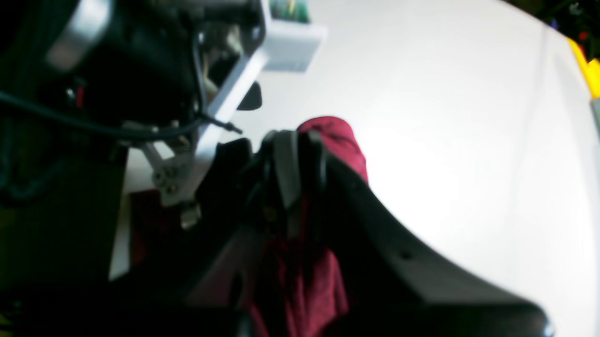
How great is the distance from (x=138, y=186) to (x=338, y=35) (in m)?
0.243

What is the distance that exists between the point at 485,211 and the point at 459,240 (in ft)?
0.198

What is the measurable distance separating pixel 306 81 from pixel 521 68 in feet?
1.246

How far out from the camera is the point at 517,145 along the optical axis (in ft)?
1.180

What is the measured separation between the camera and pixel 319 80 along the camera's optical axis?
0.260 meters

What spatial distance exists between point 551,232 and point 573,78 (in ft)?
1.020

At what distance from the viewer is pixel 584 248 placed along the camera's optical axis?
37.7 cm

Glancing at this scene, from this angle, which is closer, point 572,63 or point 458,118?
point 458,118

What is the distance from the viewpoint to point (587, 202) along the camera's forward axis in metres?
0.402

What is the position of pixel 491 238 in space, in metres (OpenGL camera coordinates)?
(0.229, -0.084, -0.308)

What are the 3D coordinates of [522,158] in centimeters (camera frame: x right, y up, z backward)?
(31.2, 1.5, -35.9)

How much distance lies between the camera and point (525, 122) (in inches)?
14.83

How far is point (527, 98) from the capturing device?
39.1 centimetres

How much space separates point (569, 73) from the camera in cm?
45.5

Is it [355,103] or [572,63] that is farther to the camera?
[572,63]

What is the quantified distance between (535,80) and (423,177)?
311mm

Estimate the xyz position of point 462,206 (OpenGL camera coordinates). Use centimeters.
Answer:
(18.9, -4.4, -30.0)

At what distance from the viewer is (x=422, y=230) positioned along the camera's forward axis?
272 millimetres

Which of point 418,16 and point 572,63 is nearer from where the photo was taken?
point 418,16

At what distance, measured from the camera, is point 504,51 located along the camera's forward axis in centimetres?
39.2

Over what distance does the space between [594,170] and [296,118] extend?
53.8 cm
